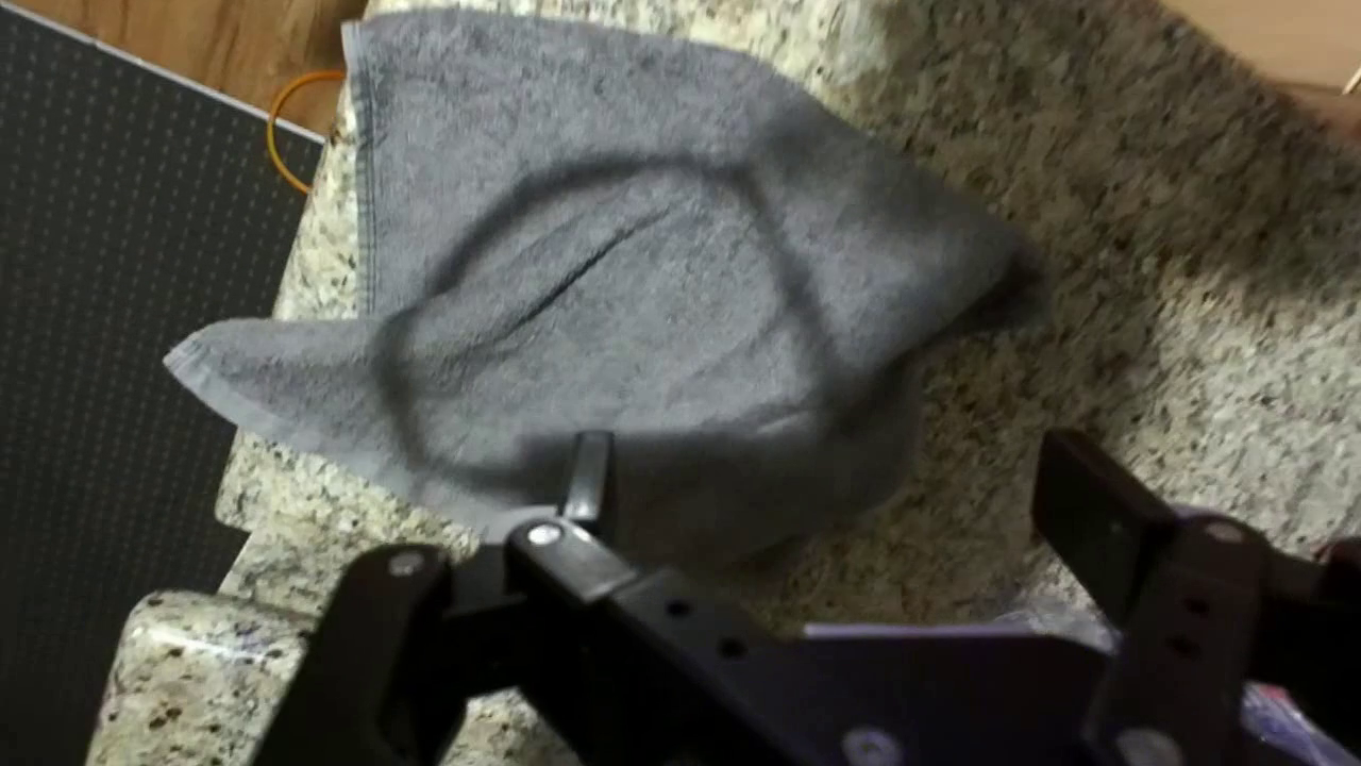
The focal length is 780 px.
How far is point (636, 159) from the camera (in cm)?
40.6
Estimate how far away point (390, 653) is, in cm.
8.9
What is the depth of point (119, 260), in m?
1.320
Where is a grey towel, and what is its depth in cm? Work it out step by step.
Pixel: (673, 269)
Endpoints: (359, 167), (904, 465)
Size in the image = √((904 - 359)² + (465 - 167)²) = 621 px
Real size ≈ 34.1 cm
Depth = focal length × real size / size in the image = 780 × 34.1 / 621 = 42.8 cm
